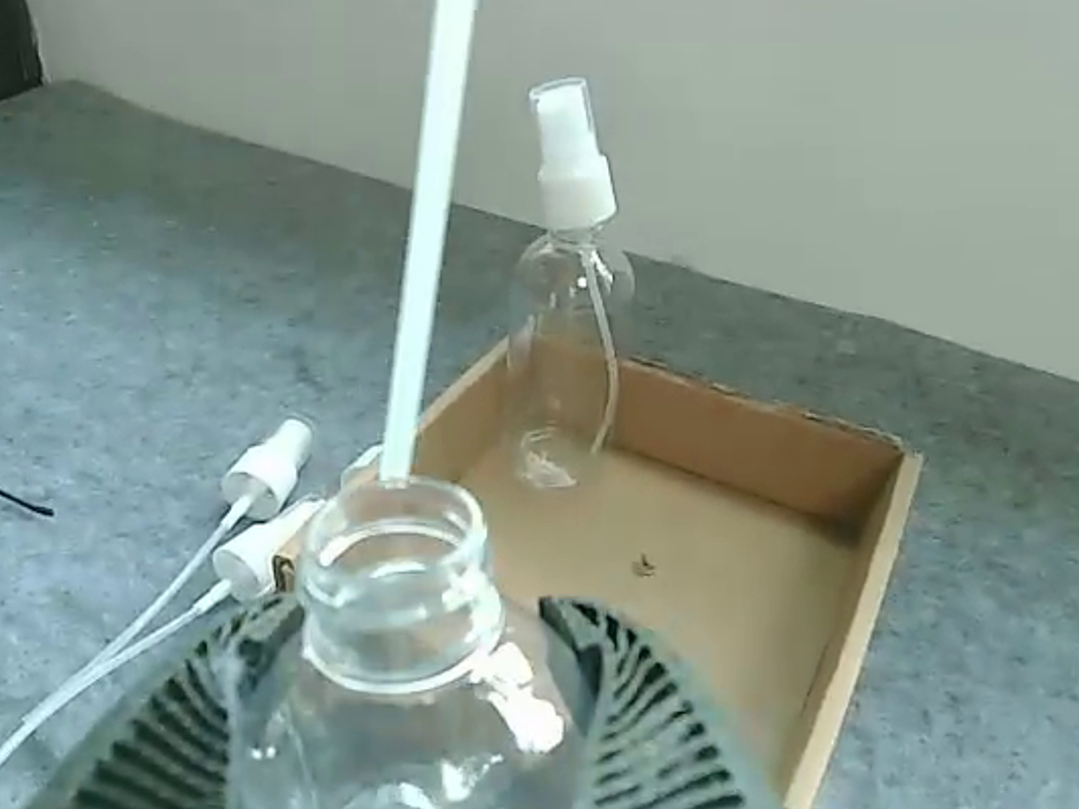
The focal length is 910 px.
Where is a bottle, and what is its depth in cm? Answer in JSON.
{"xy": [574, 284], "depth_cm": 30.0}
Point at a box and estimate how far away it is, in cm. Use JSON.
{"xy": [737, 522], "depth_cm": 33.5}
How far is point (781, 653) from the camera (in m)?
0.289
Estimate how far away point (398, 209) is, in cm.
53.9
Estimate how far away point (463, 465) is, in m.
0.347
